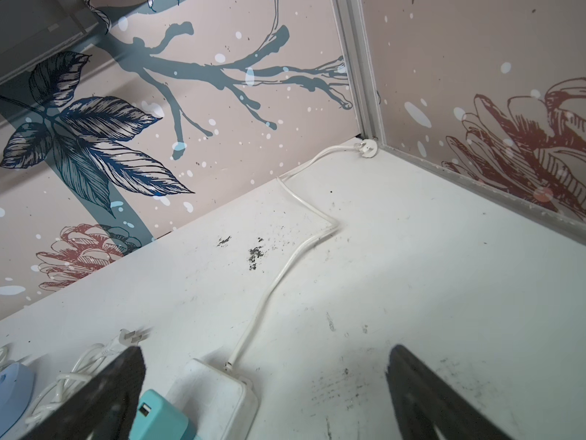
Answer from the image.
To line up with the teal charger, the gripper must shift left.
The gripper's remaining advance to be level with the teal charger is 3.0 centimetres.
